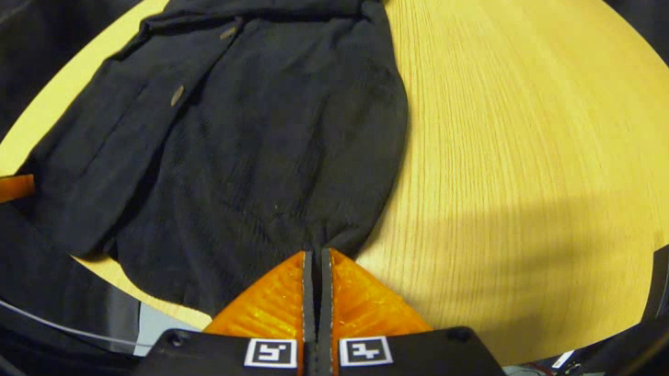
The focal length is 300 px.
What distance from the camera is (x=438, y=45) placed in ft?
0.843

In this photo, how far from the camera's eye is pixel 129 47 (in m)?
0.324

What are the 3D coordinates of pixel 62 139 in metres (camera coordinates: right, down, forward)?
(-0.316, -0.055, 0.241)

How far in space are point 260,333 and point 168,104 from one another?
0.820 ft

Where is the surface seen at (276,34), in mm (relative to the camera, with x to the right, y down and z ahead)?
(-62, -192, 291)

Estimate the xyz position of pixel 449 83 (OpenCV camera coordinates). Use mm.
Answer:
(98, -96, 226)

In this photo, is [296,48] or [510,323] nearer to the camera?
[510,323]

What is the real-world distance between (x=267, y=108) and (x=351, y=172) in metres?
0.097

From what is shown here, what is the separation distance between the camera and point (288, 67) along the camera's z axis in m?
0.256

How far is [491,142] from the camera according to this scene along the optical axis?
0.190m

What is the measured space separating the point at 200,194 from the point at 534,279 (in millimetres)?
221

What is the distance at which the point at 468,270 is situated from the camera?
150 mm

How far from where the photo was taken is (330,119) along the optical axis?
0.215 metres

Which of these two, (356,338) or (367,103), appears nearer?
(356,338)

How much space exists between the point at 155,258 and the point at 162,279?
1.7 cm

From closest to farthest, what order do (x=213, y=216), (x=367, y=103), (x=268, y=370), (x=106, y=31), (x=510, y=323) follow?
(x=268, y=370) < (x=510, y=323) < (x=213, y=216) < (x=367, y=103) < (x=106, y=31)

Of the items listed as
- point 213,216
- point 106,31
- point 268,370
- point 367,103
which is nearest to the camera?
point 268,370

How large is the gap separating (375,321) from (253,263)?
9.4cm

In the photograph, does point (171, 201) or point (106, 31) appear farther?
point (106, 31)

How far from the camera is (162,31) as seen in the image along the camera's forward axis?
0.337 meters

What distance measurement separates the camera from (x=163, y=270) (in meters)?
0.168

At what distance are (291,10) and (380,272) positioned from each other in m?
0.319

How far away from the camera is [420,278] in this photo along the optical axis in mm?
154
